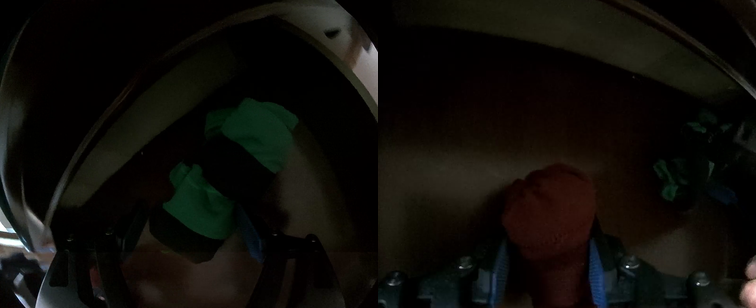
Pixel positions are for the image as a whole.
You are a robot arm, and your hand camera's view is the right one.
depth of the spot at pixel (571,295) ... 9 centimetres
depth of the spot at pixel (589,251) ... 9 centimetres
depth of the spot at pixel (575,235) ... 8 centimetres
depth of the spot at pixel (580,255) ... 9 centimetres
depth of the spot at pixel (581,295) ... 9 centimetres
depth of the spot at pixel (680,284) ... 7 centimetres
